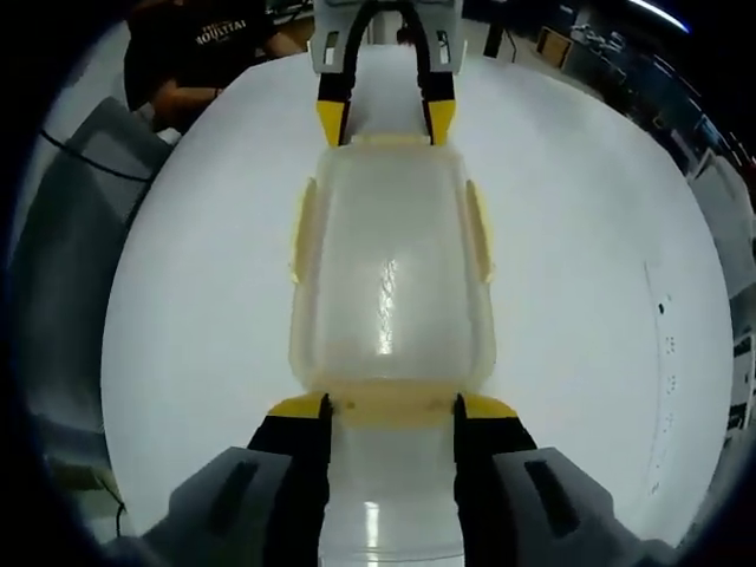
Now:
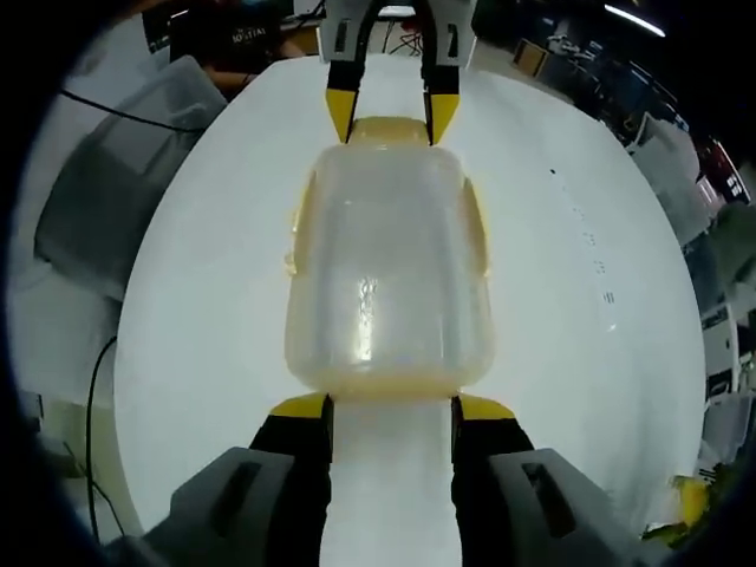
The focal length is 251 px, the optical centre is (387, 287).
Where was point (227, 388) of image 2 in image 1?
out of view
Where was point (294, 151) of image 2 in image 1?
[227, 329]
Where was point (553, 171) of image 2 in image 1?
[658, 303]
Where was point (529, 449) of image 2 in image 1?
on the gripper
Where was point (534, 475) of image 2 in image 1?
on the gripper
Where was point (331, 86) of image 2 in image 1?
moved
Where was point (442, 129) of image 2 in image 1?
moved
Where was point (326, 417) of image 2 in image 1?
on the gripper
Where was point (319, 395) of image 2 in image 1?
on the gripper
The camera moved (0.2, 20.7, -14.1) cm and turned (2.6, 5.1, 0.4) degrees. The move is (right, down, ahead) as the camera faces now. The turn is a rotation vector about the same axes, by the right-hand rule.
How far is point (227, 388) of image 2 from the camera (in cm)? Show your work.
Same point in image 1: out of view, so can't triangulate
Depth ≈ 16.4 cm
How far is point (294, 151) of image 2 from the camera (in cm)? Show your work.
Same point in image 1: (227, 329)
Lens distortion: too large to triangulate
Depth ≈ 26.8 cm
